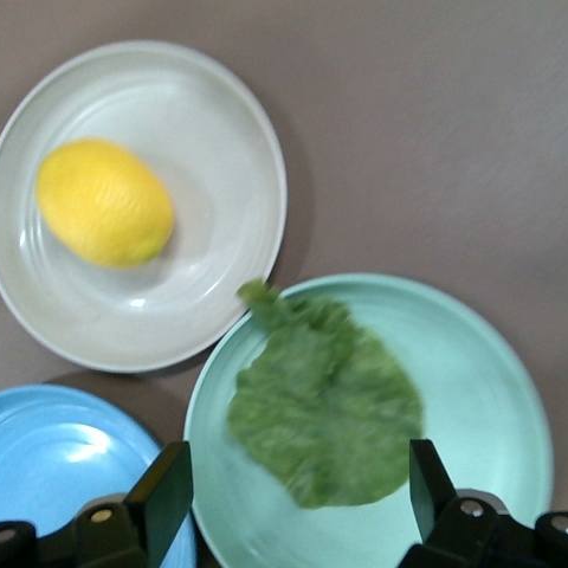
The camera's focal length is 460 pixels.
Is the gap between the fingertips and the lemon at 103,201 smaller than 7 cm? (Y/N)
N

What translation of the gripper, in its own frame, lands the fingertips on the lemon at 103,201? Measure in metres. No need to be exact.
0.10 m left, then 0.09 m up, then 0.08 m forward

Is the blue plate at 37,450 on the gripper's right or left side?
Left

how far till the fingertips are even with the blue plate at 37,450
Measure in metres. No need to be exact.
Approx. 0.12 m

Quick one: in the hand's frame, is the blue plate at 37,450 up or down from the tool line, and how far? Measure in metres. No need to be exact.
0.06 m down

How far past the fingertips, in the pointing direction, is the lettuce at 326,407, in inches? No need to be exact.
Approx. 3 in

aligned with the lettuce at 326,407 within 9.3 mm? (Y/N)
N

